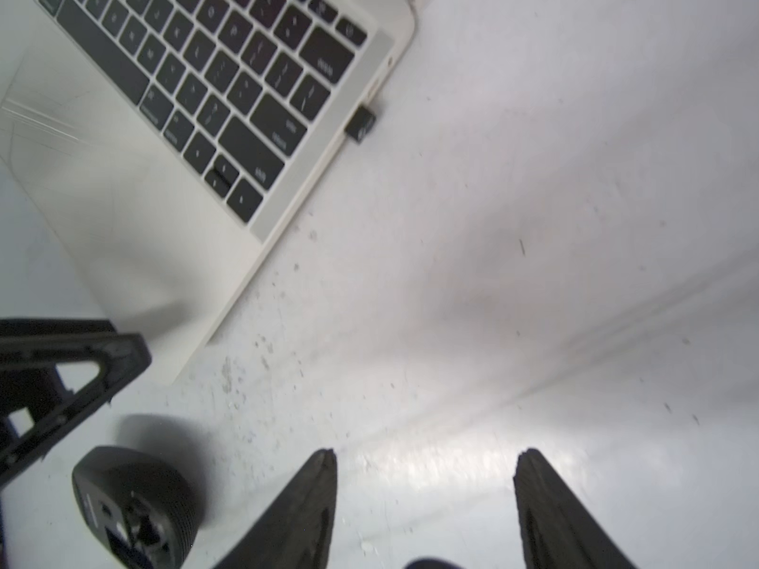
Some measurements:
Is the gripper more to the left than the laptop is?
No
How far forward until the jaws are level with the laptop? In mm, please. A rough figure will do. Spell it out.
One hundred twenty-four millimetres
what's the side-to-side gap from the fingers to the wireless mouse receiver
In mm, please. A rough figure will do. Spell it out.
Left thirty-two millimetres
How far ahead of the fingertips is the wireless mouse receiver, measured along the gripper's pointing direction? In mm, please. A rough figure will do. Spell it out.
One hundred one millimetres
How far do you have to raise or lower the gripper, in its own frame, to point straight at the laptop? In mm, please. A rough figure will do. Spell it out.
Up forty-two millimetres
